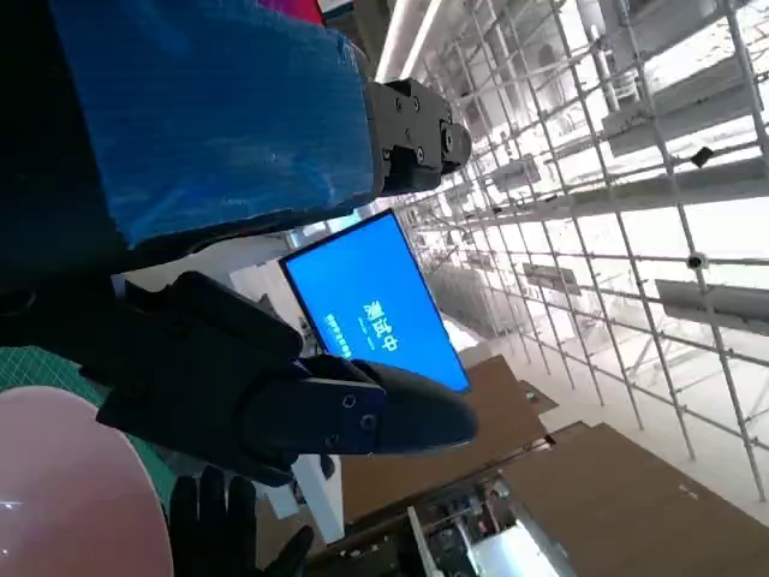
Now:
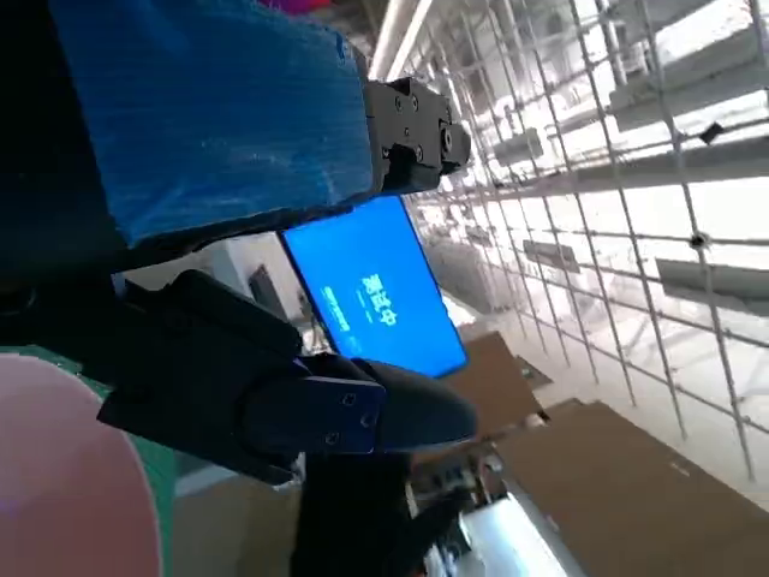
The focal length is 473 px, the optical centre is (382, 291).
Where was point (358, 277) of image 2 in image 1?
[360, 303]
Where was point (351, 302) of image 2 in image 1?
[353, 329]
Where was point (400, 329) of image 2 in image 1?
[402, 355]
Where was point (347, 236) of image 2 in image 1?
[348, 263]
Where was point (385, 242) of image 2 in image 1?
[385, 268]
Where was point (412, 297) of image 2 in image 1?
[413, 322]
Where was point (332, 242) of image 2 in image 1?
[333, 269]
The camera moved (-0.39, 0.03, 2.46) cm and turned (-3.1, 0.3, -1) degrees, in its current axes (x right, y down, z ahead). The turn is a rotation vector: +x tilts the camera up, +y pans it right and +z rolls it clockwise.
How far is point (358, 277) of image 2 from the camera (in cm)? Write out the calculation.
In image 1: (360, 303)
Lens distortion: small
Corrected for the turn = (360, 303) rotated by (3.1, -0.3, 1) degrees = (358, 277)
Parallax in x = 358 - 358 = 0 px, too small to triangulate
Depth ≈ 136.7 cm
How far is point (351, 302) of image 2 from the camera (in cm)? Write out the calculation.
In image 1: (353, 329)
Lens distortion: small
Corrected for the turn = (353, 329) rotated by (3.1, -0.3, 1) degrees = (350, 303)
Parallax in x = 350 - 351 = -1 px, too small to triangulate
Depth ≈ 136.9 cm
